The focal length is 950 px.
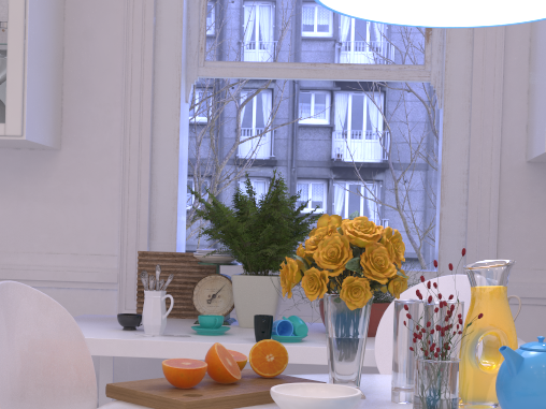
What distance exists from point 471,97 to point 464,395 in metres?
2.17

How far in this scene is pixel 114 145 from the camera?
375 cm

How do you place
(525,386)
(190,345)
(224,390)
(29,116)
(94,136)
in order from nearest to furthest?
(525,386) < (224,390) < (190,345) < (29,116) < (94,136)

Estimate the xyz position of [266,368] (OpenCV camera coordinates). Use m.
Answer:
(-0.01, 0.31, 1.80)

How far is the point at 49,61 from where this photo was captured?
363cm

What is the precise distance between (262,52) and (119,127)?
64 cm

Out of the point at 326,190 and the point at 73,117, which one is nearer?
the point at 73,117

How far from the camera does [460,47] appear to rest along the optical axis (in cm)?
367

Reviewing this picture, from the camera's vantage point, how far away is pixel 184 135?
12.7 feet

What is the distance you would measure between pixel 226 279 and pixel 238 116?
2334mm

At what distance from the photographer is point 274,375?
70.7 inches

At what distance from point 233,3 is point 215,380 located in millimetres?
2436

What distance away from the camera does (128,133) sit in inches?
147

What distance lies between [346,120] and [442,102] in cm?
329

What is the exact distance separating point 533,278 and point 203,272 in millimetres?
1246

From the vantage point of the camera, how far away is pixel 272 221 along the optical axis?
123 inches

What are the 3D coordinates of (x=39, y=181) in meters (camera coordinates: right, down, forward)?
(-0.92, -0.09, 3.78)

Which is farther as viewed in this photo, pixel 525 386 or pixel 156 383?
pixel 156 383

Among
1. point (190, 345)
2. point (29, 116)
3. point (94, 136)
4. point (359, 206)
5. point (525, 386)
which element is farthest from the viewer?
point (359, 206)

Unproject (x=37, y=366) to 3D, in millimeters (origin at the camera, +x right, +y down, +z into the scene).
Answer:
(-386, 266, 1561)

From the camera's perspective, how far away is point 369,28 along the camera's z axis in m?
3.82

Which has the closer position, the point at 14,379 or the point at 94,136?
the point at 14,379

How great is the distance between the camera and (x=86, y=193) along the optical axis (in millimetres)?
3758
